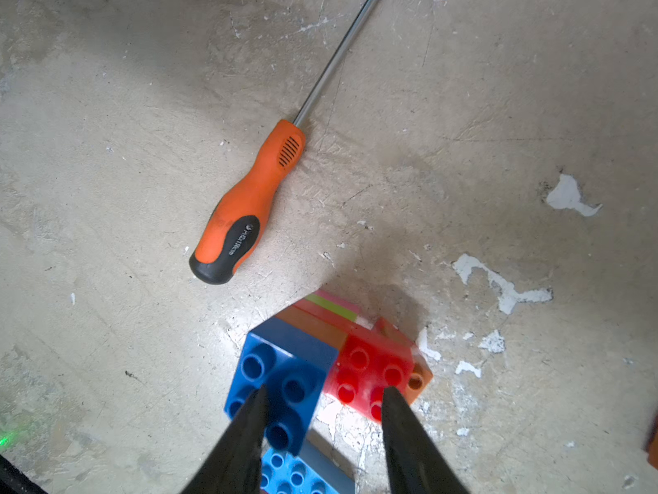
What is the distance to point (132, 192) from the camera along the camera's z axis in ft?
0.679

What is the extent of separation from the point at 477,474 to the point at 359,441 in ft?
0.259

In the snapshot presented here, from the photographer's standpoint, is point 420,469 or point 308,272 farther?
point 308,272

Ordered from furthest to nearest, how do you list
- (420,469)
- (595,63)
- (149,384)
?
(149,384) → (595,63) → (420,469)

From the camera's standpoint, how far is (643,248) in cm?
17.3

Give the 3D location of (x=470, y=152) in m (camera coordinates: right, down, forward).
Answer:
(0.092, -0.057, 0.182)

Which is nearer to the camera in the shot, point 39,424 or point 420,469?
point 420,469

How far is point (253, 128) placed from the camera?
19.6 centimetres

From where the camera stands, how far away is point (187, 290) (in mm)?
204

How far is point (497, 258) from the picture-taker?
182mm

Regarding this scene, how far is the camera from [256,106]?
196 mm

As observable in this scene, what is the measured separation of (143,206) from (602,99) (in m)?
0.316

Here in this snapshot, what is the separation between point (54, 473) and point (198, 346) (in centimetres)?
16.3

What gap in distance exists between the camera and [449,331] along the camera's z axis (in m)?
0.185

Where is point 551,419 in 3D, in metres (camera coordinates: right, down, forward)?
(0.142, 0.102, 0.180)

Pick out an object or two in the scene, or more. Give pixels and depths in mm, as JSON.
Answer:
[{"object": "blue brick", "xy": [284, 371], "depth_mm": 95}, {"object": "red brick", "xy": [370, 371], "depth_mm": 130}]

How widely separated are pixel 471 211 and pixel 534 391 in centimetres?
11.5

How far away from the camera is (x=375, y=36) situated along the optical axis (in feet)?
0.613
